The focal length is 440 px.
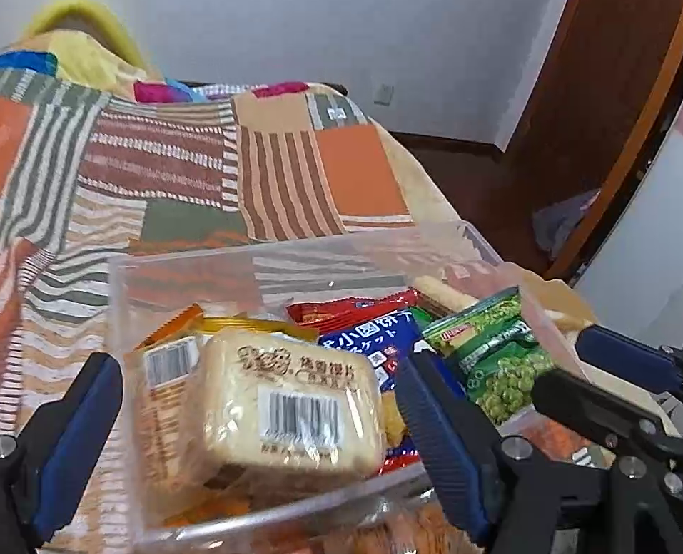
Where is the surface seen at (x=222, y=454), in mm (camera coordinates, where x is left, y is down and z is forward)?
(37, 59, 131)

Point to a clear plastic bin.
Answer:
[460, 247]

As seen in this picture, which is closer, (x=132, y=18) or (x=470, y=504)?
(x=470, y=504)

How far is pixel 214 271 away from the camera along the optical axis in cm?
24.6

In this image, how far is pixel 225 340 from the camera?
156 mm

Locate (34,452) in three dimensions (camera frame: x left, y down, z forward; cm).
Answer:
(5.7, 3.6, 6.4)

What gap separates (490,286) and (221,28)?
138.8 cm

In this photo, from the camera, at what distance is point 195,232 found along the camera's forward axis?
435mm

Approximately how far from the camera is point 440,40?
5.452 feet

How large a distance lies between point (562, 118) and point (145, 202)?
203.7 cm

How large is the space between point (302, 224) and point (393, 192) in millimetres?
145

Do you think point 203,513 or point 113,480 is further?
point 113,480

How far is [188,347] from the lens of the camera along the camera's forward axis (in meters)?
0.188

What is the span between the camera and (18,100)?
447 millimetres

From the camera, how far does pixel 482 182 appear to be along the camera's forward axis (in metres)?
2.000

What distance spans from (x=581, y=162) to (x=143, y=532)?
2142 millimetres

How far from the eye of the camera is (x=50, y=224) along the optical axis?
377 millimetres

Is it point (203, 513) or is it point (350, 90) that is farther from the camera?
point (350, 90)

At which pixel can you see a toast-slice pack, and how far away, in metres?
[296,411], 0.154 metres
